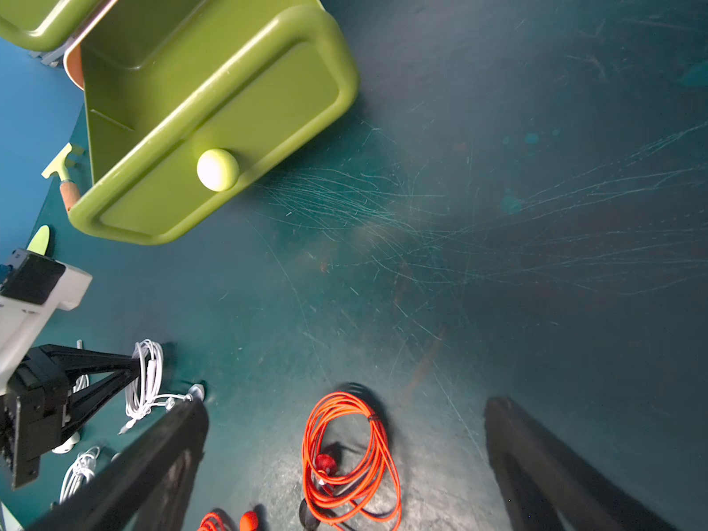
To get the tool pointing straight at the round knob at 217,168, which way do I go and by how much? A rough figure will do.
left 73mm; up 49mm
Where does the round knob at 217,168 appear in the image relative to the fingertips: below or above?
above
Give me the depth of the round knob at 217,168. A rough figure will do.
179mm
